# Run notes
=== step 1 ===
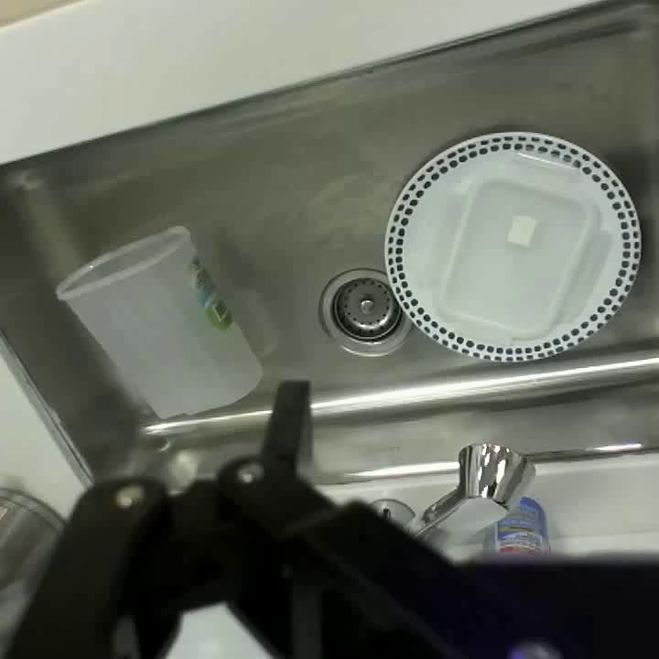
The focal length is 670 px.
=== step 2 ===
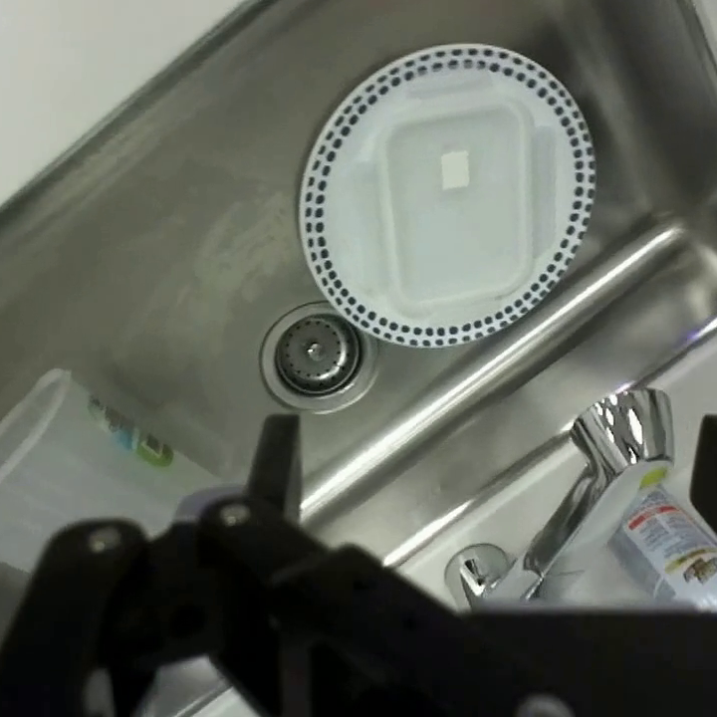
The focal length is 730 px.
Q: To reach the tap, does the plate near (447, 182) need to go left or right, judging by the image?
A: Right
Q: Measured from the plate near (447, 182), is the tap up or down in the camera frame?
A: Down
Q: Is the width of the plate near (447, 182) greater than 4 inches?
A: Yes
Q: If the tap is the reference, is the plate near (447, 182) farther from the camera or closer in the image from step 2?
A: Farther
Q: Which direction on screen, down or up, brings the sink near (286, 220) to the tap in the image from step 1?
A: Down
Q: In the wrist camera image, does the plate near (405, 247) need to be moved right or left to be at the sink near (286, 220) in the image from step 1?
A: Left
